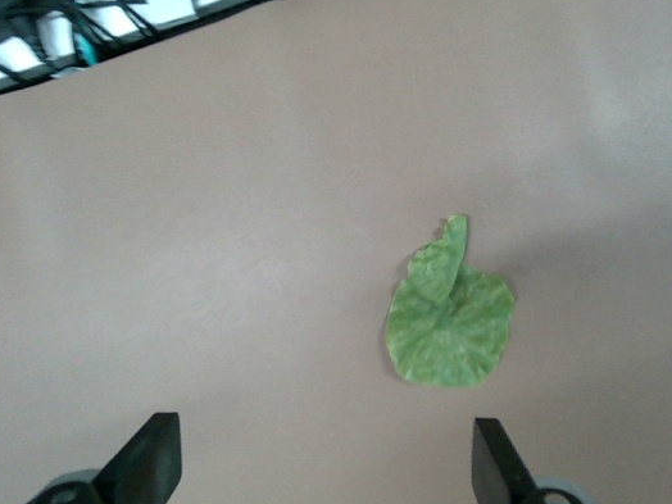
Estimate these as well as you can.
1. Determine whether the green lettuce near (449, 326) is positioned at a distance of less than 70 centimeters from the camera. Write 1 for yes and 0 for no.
1
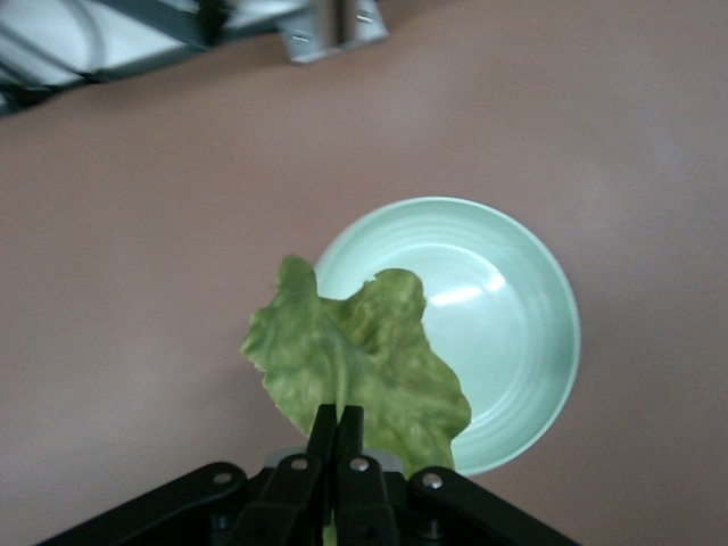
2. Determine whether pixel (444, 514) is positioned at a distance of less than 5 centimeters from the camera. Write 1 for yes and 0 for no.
0
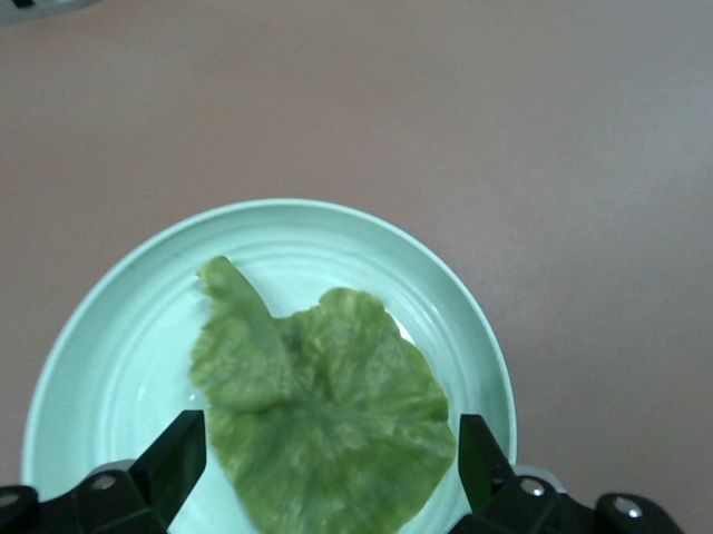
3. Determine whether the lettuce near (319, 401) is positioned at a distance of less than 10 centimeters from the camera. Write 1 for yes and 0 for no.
0
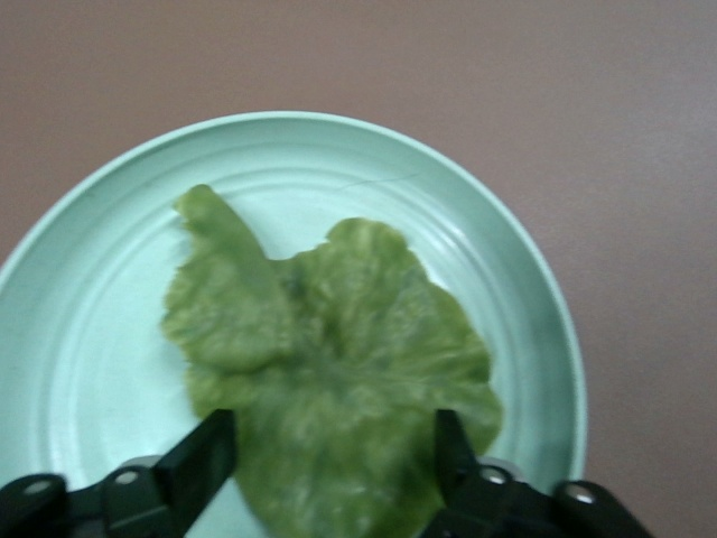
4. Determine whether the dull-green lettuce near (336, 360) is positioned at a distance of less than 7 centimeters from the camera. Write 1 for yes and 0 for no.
0
